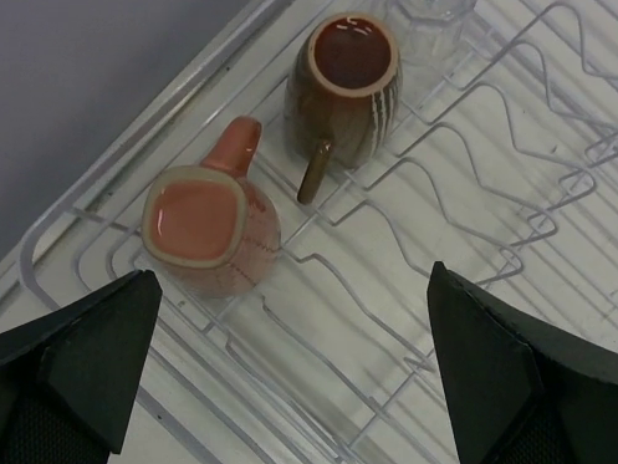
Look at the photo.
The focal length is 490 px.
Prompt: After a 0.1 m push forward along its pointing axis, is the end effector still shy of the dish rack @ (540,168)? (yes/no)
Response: yes

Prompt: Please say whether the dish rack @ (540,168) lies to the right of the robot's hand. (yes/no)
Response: yes

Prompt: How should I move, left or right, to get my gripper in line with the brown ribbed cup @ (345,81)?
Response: From what I can see, right.

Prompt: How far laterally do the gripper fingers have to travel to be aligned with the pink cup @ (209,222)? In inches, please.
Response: Approximately 1.4 in to the left.

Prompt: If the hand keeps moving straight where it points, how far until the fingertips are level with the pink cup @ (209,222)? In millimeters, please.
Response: Approximately 58 mm.

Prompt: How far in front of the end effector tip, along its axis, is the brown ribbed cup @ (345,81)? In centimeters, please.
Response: Approximately 11.4 cm.

